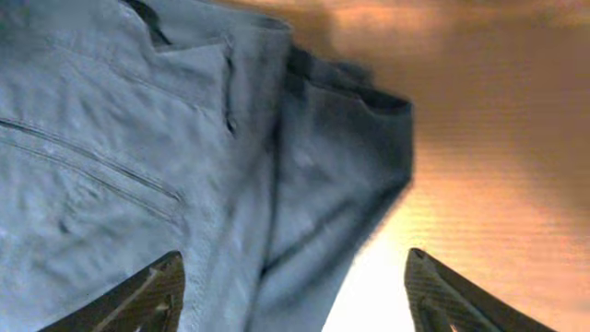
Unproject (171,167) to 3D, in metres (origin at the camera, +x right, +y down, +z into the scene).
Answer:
(-0.083, 0.002, 0.207)

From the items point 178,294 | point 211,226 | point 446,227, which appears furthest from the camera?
point 211,226

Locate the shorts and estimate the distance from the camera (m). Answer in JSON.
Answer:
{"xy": [167, 157], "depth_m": 0.207}

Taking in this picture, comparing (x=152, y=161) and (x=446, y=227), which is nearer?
(x=446, y=227)

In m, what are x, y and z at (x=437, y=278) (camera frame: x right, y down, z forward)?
(0.037, 0.029, 0.076)

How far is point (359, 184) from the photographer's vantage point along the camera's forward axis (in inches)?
7.31

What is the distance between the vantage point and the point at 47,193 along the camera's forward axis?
0.729 ft

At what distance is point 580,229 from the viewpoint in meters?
0.169

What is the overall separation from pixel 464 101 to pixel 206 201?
17.3cm

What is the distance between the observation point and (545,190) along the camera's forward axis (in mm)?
171

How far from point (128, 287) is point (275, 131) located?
13.8 centimetres

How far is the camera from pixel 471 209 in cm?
17.8

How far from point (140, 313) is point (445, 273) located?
7.7 centimetres

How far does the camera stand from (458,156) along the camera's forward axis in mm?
178

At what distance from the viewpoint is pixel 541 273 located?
0.173 meters

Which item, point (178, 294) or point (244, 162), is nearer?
point (178, 294)

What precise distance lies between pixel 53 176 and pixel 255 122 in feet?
0.528

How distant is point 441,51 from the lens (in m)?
0.179
